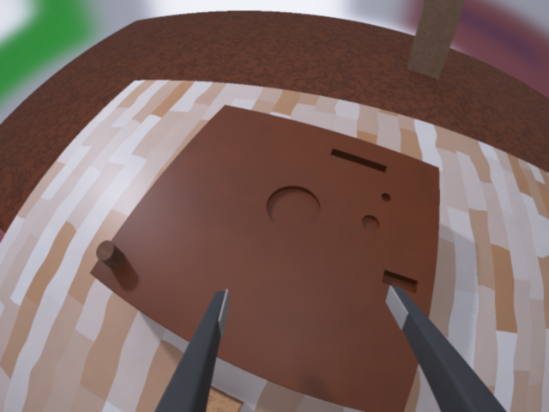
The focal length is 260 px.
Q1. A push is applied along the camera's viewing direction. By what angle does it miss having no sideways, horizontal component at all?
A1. ~35 deg.

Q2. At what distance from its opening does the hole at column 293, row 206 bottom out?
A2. ~0.4 centimeters.

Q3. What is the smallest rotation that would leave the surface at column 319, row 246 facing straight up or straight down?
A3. ~0 deg.

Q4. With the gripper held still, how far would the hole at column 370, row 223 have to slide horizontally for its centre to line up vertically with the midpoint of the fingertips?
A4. ~6.9 centimeters.

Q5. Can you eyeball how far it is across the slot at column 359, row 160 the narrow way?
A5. ~0.8 centimeters.

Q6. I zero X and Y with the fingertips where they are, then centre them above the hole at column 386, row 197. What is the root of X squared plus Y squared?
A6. ~9.4 centimeters.

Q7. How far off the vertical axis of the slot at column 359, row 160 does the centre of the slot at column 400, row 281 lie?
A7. ~9.2 centimeters.

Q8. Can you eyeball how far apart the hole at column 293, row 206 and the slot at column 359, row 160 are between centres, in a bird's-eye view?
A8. ~6.5 centimeters.

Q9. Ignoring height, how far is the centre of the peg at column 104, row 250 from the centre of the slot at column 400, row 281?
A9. ~16.7 centimeters.

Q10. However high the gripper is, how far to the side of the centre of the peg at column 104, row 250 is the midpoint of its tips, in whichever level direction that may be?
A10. ~11.4 centimeters.

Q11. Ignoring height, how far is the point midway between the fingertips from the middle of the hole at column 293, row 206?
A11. ~6.5 centimeters.

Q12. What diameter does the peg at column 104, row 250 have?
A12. ~1.3 centimeters.

